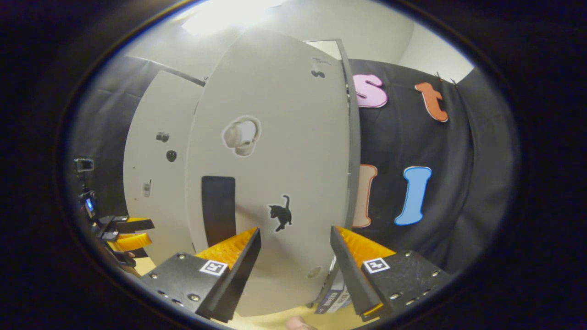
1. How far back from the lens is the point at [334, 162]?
approx. 23cm
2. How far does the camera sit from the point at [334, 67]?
approx. 24cm
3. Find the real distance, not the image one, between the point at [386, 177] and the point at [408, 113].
approx. 36cm
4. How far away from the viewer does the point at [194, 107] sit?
approx. 38cm
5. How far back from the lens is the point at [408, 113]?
approx. 48cm
